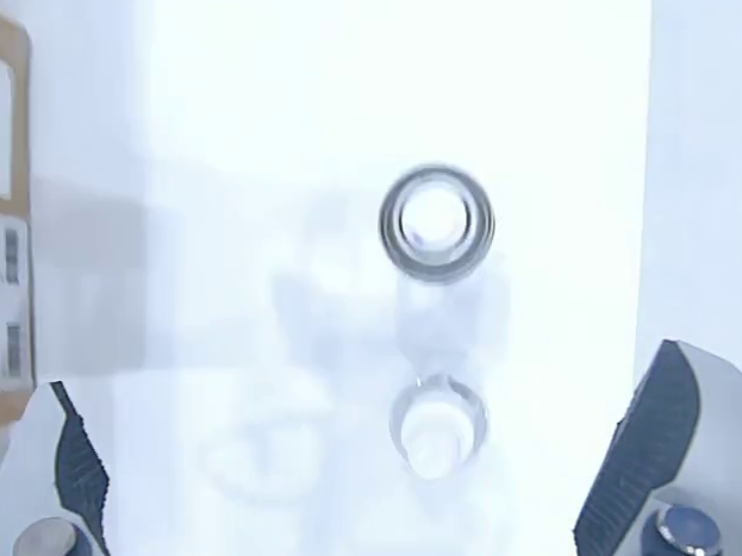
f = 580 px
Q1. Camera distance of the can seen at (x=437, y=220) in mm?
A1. Around 206 mm

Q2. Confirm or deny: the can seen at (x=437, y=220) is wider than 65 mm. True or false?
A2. False

